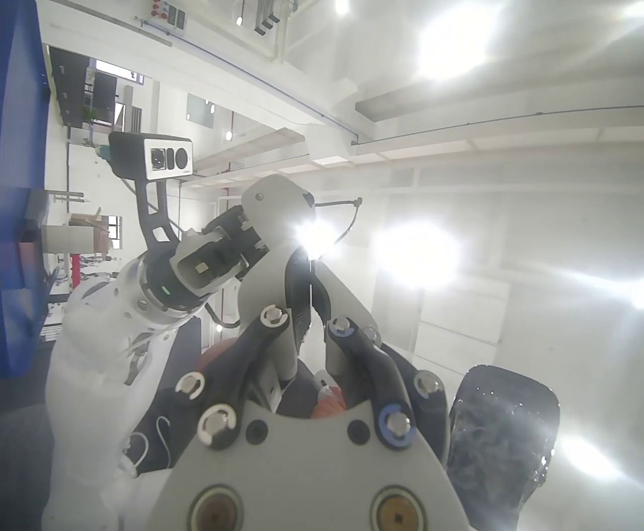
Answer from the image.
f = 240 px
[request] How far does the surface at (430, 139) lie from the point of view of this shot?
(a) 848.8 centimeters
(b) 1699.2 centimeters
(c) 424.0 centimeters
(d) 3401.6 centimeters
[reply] (c) 424.0 centimeters
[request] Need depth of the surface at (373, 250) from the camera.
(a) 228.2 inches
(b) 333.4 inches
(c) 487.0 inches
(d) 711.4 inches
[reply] (a) 228.2 inches
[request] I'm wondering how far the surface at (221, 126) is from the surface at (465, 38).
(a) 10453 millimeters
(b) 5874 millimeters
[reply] (b) 5874 millimeters
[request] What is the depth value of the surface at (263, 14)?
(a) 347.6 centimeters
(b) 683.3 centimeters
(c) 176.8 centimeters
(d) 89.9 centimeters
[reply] (a) 347.6 centimeters
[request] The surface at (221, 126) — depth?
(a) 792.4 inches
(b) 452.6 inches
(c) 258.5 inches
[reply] (c) 258.5 inches
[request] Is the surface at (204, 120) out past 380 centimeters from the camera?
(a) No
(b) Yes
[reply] (b) Yes
